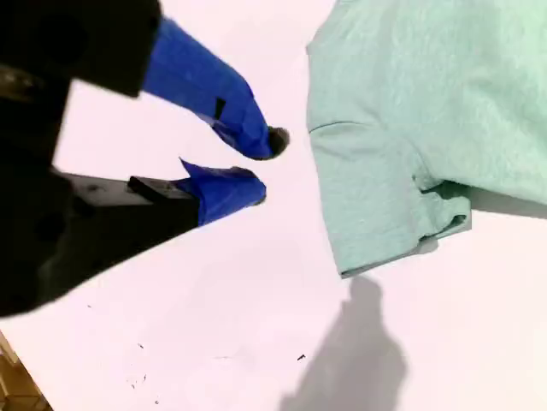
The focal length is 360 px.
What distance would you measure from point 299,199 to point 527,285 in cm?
10.7

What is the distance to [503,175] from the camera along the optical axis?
0.136 meters

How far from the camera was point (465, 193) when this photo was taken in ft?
0.476

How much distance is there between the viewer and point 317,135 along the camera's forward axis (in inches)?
7.71

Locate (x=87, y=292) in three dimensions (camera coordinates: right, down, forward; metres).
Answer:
(-0.167, 0.085, 0.307)

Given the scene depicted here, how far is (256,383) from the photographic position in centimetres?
18.5

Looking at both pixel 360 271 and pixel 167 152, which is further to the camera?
pixel 167 152

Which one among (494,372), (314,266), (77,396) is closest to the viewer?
(494,372)

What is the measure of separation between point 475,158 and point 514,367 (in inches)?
3.15

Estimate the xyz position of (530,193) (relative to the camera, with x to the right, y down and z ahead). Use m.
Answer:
(0.082, -0.002, 0.130)

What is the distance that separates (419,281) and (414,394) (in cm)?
4.5

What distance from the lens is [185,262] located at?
0.244 metres

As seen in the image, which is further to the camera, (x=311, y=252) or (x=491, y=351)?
(x=311, y=252)

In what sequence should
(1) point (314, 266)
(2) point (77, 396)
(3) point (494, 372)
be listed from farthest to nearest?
(2) point (77, 396) → (1) point (314, 266) → (3) point (494, 372)

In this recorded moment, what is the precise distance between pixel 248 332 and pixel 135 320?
0.108 m

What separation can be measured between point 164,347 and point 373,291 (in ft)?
0.494

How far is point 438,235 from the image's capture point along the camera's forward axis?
146mm

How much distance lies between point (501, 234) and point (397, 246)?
1.49 inches

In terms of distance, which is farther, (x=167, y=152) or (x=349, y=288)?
(x=167, y=152)

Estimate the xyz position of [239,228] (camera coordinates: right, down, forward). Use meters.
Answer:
(-0.032, 0.020, 0.220)

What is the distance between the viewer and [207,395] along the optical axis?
20.3cm

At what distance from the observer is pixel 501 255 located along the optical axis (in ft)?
0.434

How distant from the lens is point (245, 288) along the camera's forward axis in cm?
20.5
